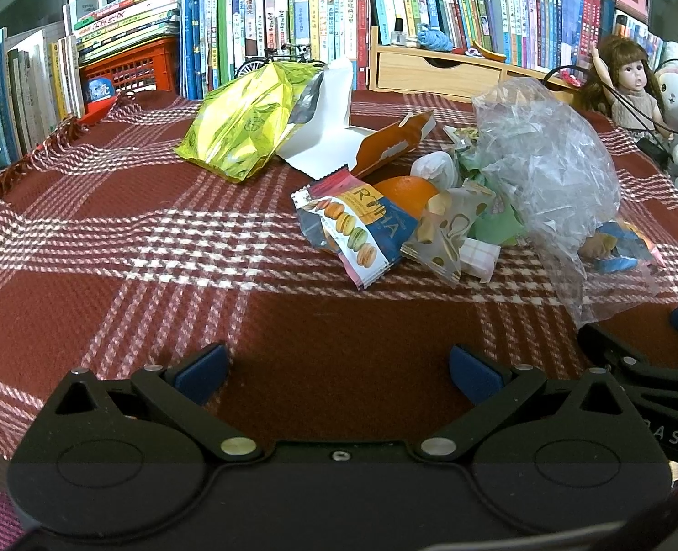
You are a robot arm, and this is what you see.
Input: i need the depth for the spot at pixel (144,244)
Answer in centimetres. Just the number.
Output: 20.4
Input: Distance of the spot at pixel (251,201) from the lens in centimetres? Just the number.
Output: 24.3
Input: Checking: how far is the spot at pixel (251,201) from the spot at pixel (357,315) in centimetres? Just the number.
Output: 12.9
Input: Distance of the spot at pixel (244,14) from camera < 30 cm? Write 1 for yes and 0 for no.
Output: 0
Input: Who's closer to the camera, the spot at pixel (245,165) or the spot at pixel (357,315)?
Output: spot at pixel (357,315)
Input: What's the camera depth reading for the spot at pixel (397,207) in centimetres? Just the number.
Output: 19.3
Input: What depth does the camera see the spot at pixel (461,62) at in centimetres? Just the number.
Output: 50.7
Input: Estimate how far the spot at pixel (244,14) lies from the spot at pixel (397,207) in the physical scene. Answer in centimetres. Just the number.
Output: 55.4
